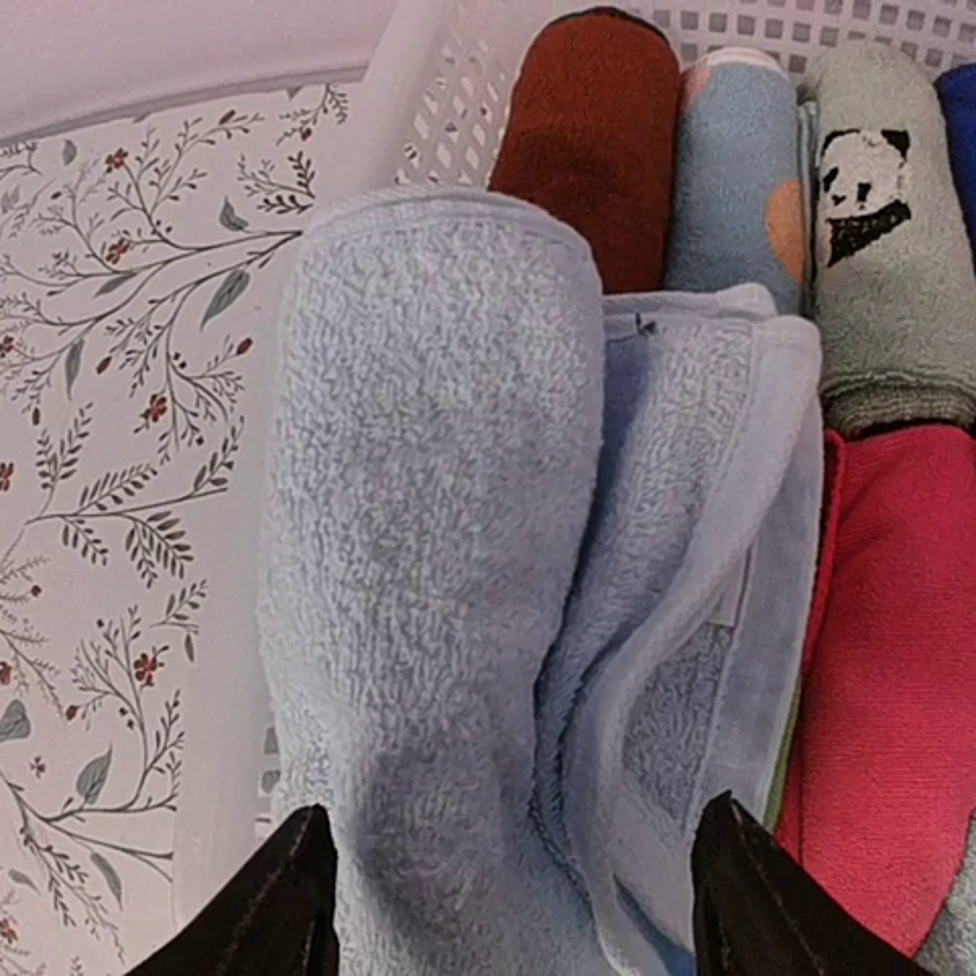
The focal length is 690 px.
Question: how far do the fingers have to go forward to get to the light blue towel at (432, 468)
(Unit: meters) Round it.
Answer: roughly 0.04 m

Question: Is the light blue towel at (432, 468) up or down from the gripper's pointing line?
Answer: up

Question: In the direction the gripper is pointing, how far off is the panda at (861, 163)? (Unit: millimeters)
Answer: roughly 142 mm

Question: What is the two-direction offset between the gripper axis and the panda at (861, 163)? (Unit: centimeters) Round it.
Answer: right 11 cm, up 10 cm

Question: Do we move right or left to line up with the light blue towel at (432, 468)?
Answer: left

